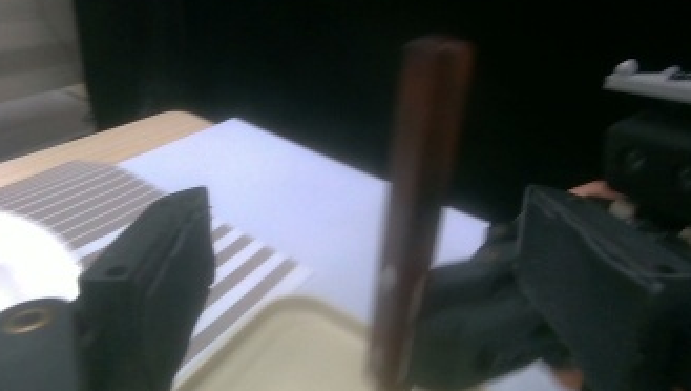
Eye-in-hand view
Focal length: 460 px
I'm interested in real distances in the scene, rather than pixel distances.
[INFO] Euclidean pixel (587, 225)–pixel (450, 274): 7 cm
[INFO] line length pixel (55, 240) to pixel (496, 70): 58 cm
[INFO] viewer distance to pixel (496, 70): 65 cm
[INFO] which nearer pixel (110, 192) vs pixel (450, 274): Pixel (450, 274)
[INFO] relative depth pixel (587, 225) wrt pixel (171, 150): -39 cm
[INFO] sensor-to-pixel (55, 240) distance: 29 cm
